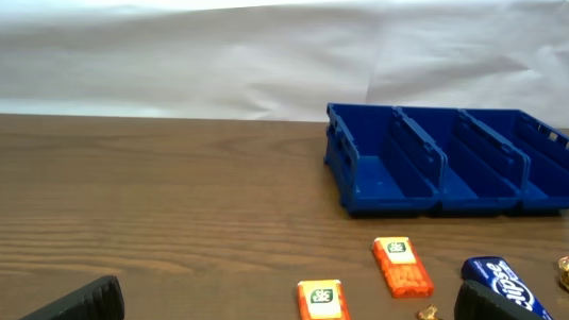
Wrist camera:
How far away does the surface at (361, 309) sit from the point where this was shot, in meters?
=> approximately 0.294 m
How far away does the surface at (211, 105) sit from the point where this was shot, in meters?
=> approximately 0.593 m
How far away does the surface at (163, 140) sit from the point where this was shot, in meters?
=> approximately 0.536 m
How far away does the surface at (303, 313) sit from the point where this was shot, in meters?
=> approximately 0.275 m
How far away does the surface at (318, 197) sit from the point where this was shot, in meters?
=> approximately 0.435 m
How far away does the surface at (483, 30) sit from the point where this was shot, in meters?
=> approximately 0.554 m
